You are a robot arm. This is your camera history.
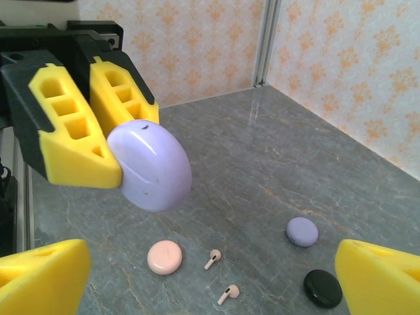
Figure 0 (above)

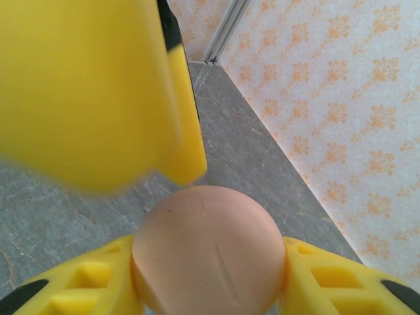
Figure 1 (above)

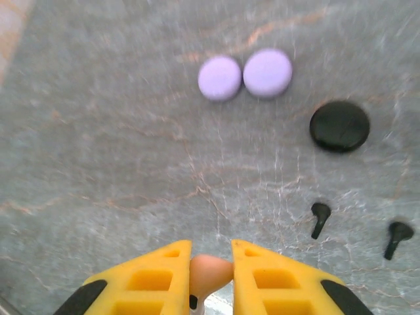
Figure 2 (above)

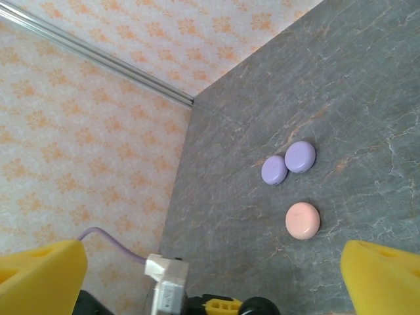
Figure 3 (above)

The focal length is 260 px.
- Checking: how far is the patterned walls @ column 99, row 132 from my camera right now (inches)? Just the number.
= 30.8
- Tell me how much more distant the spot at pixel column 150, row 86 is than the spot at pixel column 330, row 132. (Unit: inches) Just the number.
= 20.3
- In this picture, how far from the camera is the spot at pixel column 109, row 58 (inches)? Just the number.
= 32.1
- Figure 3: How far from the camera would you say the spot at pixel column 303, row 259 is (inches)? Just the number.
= 13.3
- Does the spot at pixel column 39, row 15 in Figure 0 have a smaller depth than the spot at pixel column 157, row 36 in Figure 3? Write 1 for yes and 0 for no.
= 1
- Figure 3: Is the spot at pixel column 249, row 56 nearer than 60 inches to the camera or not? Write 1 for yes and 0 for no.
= 1
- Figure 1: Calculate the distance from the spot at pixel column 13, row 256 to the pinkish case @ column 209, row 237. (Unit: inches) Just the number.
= 13.5
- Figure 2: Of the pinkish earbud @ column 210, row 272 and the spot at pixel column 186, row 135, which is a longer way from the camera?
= spot at pixel column 186, row 135
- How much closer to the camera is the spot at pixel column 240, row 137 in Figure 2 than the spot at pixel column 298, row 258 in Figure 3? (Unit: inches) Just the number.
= 2.7
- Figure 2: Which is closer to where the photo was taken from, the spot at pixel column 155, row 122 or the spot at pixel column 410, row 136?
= spot at pixel column 410, row 136
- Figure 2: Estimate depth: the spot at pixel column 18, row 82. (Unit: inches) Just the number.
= 17.5
